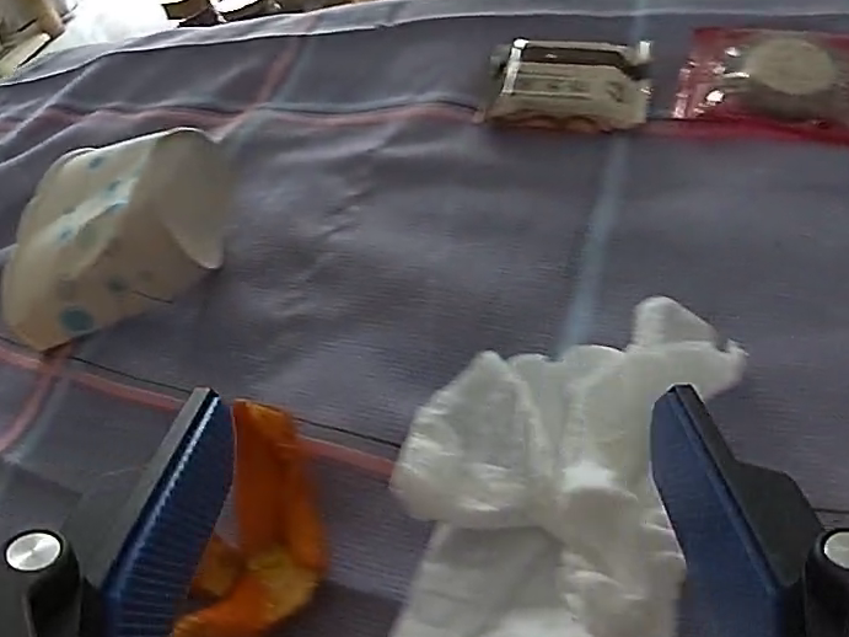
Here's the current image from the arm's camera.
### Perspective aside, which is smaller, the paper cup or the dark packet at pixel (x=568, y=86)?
The dark packet.

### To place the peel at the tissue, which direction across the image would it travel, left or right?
Right.

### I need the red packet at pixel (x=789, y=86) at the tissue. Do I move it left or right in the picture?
Left.

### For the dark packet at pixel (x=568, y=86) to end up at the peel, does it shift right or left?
Left.

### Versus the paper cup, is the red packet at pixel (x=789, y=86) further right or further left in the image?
Right.

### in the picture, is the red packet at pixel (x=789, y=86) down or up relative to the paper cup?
Up.

